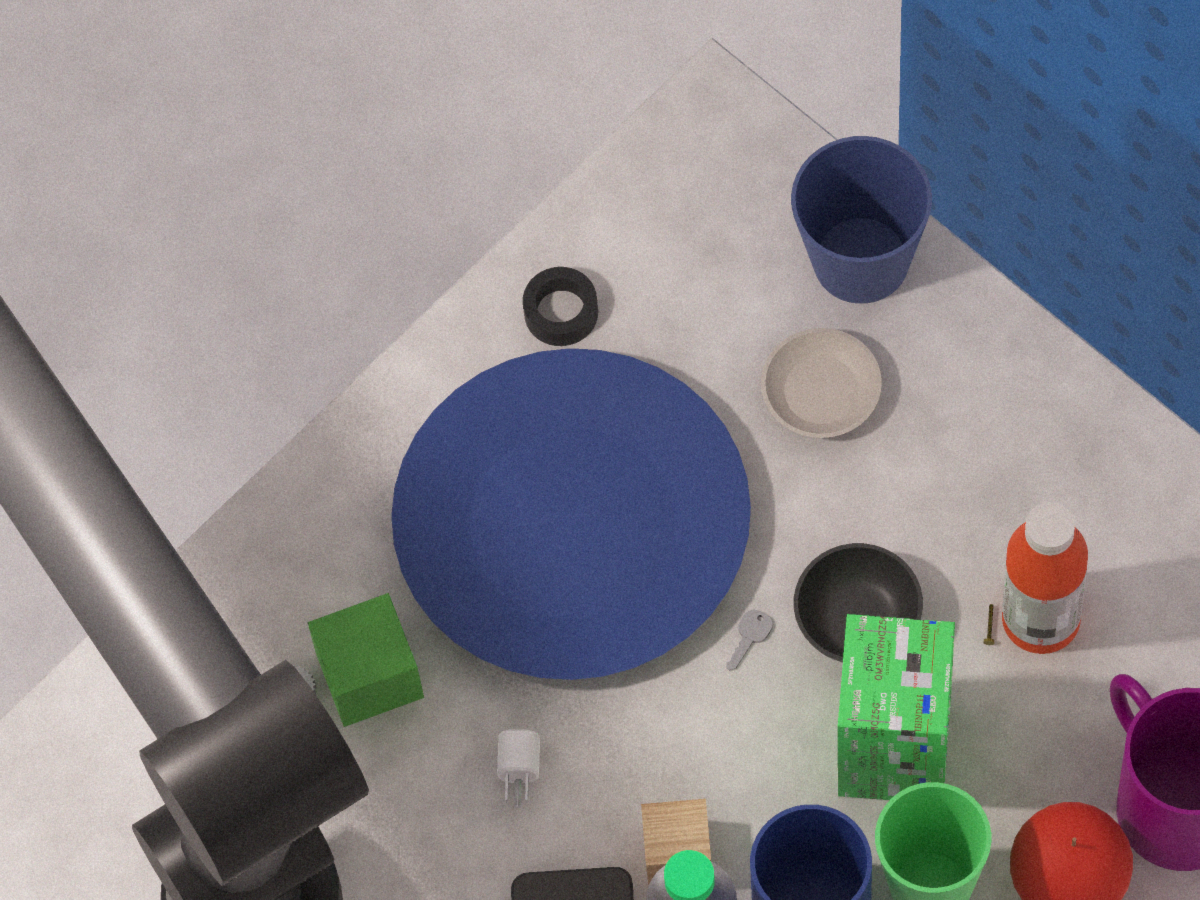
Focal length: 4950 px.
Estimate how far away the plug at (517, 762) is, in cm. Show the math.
Actual size ≈ 4.9 cm
Endpoints: (516, 807), (519, 730)
Size in pixels = √((519 − 516)² + (807 − 730)²) = 77 px
Depth = focal length × actual size / size in pixels = 4950 × 4.9 / 77 = 315.0 cm
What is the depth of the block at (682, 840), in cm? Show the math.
Actual size ≈ 4.0 cm
Endpoints: (644, 844), (708, 839)
Size in pixels = √((708 − 644)² + (844 − 839)²) = 64 px
Depth = focal length × actual size / size in pixels = 4950 × 4.0 / 64 = 309.4 cm
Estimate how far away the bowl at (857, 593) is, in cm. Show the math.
Actual size ≈ 8.0 cm
Endpoints: (799, 626), (907, 566)
Size in pixels = √((907 − 799)² + (626 − 566)²) = 124 px
Depth = focal length × actual size / size in pixels = 4950 × 8.0 / 124 = 319.4 cm
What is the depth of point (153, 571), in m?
2.683
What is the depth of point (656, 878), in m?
2.985
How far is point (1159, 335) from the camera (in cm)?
372.9
